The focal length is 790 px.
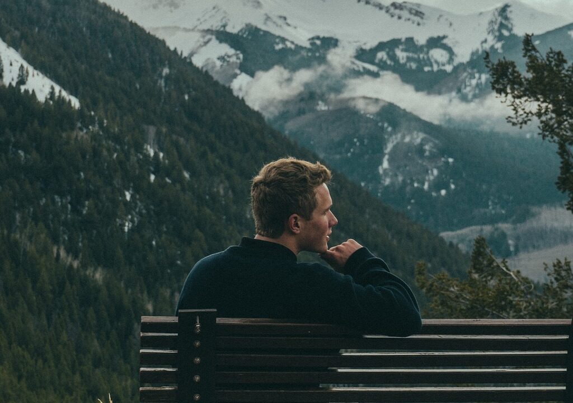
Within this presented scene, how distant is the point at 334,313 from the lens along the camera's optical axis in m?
4.39

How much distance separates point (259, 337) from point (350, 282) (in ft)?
1.95

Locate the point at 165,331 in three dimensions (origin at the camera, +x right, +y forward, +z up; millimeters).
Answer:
(-671, 4383, -724)

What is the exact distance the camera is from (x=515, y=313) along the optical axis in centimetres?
2102

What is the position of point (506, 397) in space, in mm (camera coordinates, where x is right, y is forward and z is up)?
(1302, 4672, -1163)

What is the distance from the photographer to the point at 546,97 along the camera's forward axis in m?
19.9

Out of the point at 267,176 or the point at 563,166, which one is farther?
the point at 563,166

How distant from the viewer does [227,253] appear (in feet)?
15.4

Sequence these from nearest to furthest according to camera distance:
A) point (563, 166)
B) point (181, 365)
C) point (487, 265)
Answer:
point (181, 365)
point (563, 166)
point (487, 265)

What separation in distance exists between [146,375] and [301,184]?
1.37 metres

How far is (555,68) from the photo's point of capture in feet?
67.5

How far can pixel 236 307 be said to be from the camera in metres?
4.66

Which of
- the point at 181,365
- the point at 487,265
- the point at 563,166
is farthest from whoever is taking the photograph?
the point at 487,265

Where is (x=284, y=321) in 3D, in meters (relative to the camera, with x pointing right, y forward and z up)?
(-0.01, 4.45, -0.68)

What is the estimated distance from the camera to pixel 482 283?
949 inches

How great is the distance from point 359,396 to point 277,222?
3.63 feet

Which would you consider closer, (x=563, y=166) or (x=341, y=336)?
(x=341, y=336)

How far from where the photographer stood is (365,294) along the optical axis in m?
4.40

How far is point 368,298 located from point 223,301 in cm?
89

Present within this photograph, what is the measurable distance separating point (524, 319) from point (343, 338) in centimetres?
114

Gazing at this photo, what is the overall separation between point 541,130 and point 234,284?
632 inches

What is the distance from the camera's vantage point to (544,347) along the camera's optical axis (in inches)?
182

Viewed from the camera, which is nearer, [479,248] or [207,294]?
[207,294]
